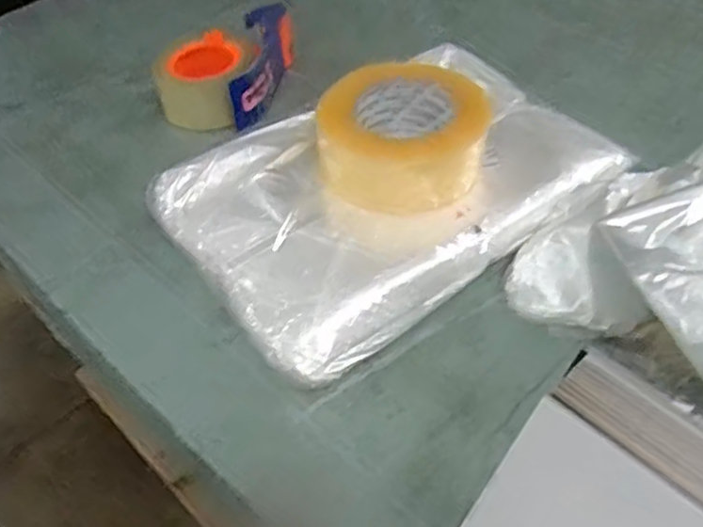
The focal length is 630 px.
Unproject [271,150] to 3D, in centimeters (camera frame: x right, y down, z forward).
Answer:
(-6.8, -9.6, 53.6)

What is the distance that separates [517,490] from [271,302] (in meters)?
0.20

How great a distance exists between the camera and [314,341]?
1.391ft

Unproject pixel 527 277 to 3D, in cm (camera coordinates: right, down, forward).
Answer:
(12.8, 1.0, 46.9)

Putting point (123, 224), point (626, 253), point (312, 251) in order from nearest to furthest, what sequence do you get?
point (626, 253) < point (312, 251) < point (123, 224)

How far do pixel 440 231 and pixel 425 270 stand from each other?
38 millimetres

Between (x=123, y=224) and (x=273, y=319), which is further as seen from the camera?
(x=123, y=224)

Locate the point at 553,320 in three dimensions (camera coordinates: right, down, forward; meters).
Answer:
(0.141, 0.040, 0.450)

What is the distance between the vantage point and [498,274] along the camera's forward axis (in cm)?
48.4

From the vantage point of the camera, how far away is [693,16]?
74.2 centimetres

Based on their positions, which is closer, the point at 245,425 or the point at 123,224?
the point at 245,425

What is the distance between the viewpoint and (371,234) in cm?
47.0

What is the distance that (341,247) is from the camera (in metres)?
0.46

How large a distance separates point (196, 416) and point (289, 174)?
0.691 feet

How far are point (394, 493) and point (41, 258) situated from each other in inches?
14.14

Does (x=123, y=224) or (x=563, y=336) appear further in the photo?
(x=123, y=224)

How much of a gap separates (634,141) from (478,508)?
39.2 cm

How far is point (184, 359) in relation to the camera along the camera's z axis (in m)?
0.45

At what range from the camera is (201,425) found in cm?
41.4

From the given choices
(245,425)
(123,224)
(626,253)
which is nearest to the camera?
(626,253)

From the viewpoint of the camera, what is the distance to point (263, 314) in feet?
1.42

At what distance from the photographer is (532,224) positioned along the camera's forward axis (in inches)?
19.31

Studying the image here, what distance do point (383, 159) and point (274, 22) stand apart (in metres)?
0.26
